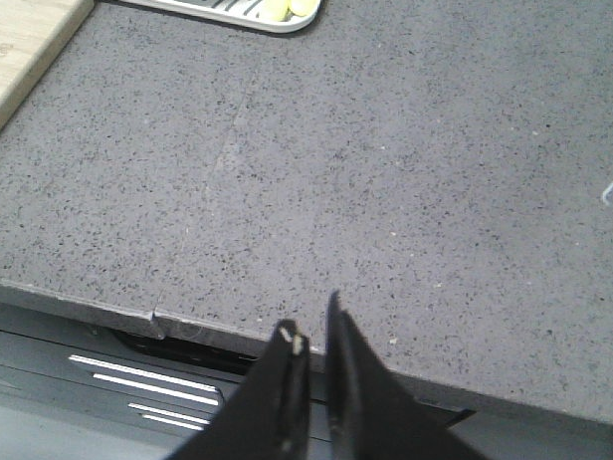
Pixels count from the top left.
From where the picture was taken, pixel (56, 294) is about 29.6 cm away.
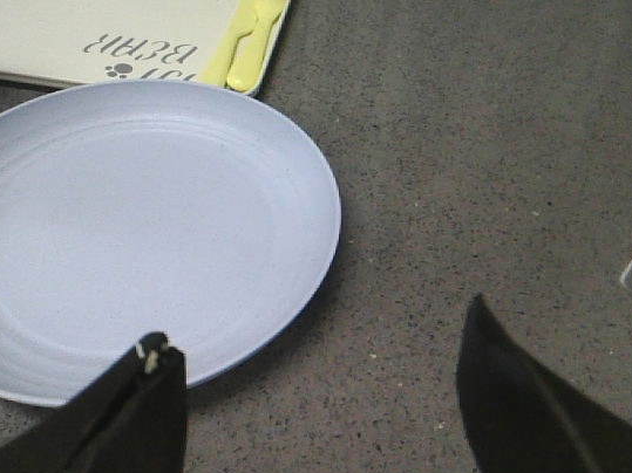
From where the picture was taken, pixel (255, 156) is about 36.4 cm away.
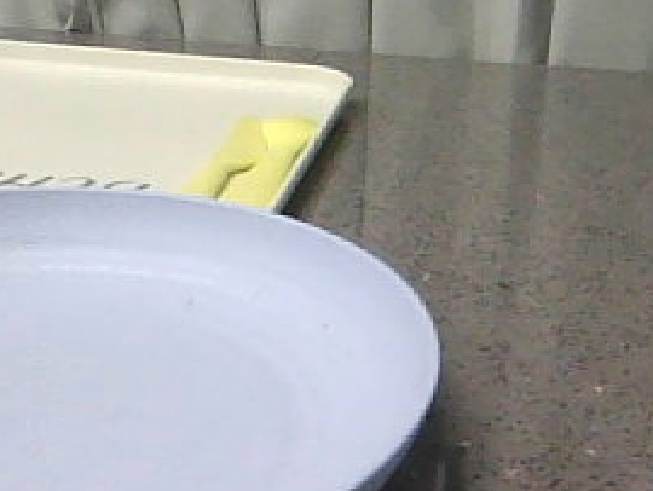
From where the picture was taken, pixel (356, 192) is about 51.0 cm away.
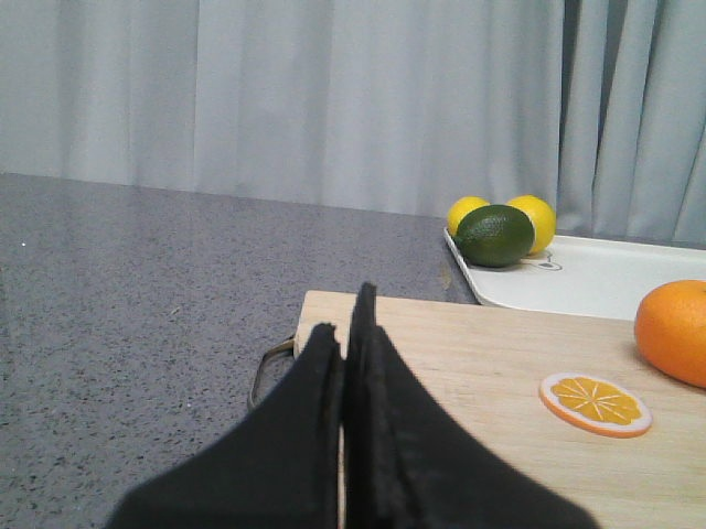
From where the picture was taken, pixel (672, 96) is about 74.7 cm away.
